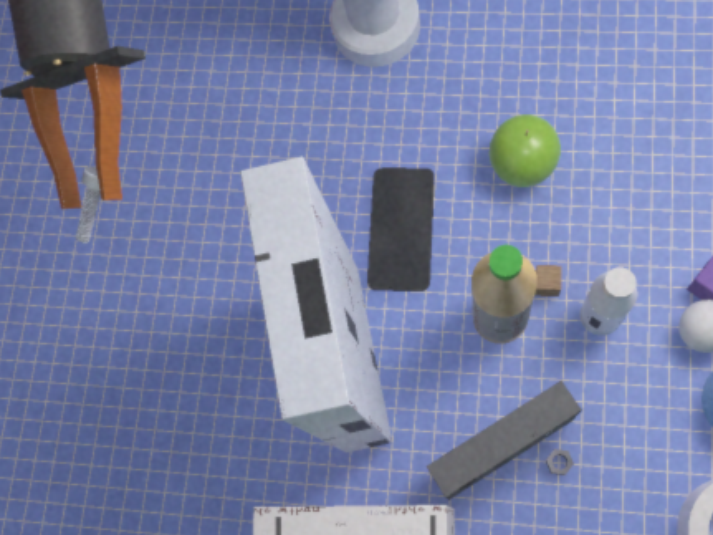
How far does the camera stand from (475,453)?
751mm

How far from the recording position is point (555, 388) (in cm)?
75.9

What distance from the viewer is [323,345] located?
23.61 inches

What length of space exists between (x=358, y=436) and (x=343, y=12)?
53.9cm

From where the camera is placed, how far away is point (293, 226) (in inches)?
24.99

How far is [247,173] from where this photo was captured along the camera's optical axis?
0.656 m

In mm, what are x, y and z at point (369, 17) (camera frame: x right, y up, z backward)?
(17, 292, -953)

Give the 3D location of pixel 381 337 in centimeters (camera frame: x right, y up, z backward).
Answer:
(2.9, -8.1, -90.0)

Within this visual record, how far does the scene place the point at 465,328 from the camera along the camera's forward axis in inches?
34.94

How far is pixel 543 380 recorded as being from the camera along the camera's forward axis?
2.806ft

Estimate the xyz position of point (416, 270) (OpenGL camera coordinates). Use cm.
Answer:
(7.0, -0.5, -91.0)

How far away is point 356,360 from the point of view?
0.696m

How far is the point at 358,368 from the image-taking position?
2.275 ft
